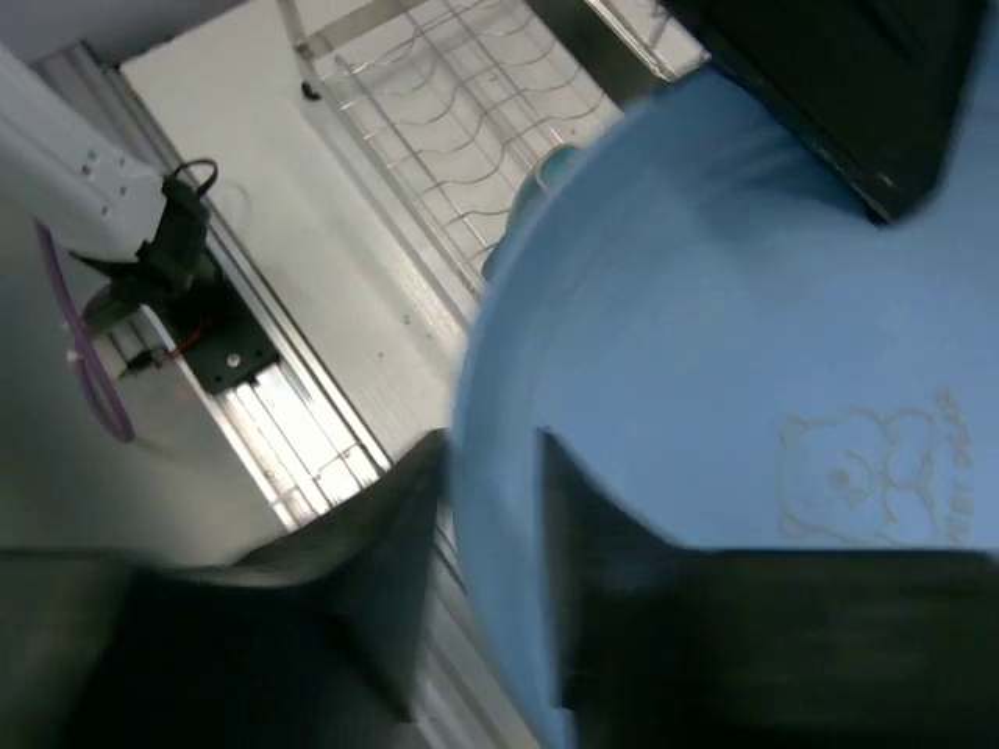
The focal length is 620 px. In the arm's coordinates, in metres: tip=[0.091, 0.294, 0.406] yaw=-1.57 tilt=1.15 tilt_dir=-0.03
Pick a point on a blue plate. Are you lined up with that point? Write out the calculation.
Blue plate: at (768, 367)
Where the gripper would land if lowered straight down: (490, 450)
Error right in the picture ~ 0.073 m
Error up in the picture ~ 0.023 m
Picture right, in the arm's axes = (cos(yaw), sin(yaw)) = (cos(-1.57), sin(-1.57)) = (0.001, -1.000)
Picture up, in the arm's axes = (-sin(yaw), cos(yaw)) = (1.000, 0.001)
Move = error right * picture right + error up * picture up = 0.073 * (0.001, -1.000) + 0.023 * (1.000, 0.001) = (0.023, -0.073) m
New position = tip + move = (0.091, 0.294) + (0.023, -0.073) = (0.114, 0.221) m
Distance to move = sqrt(0.023**2 + (-0.073)**2) = 0.077 m
Lined up (within 0.02 m)? 0.077 >= 0.02, so no
